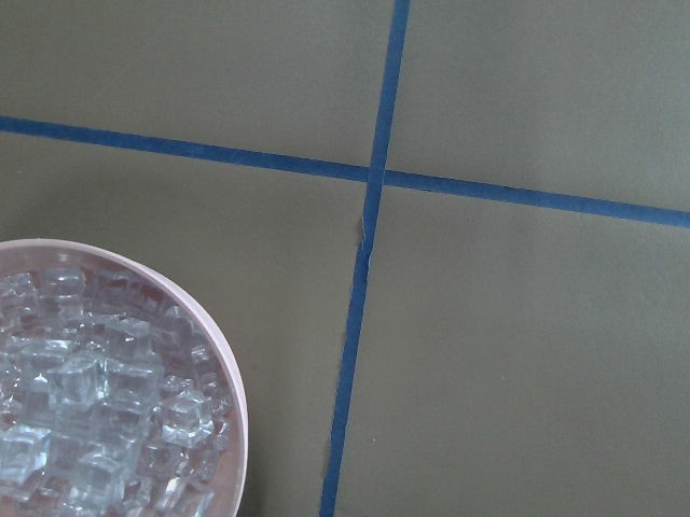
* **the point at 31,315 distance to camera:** 289 mm.
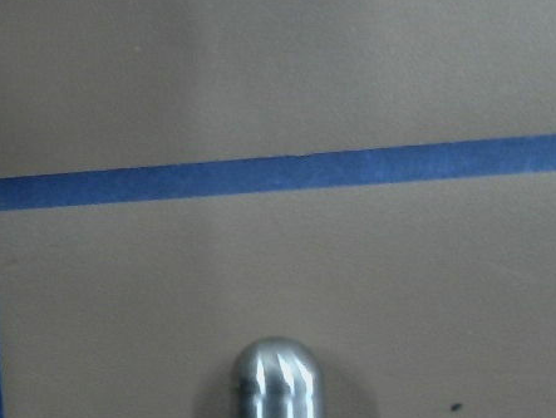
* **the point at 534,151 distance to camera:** 161 mm.
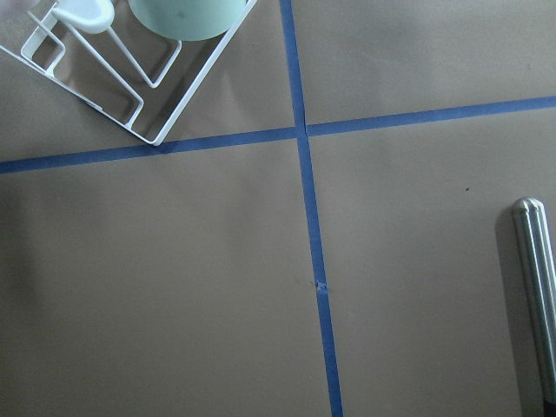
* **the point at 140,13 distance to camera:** 244 mm.
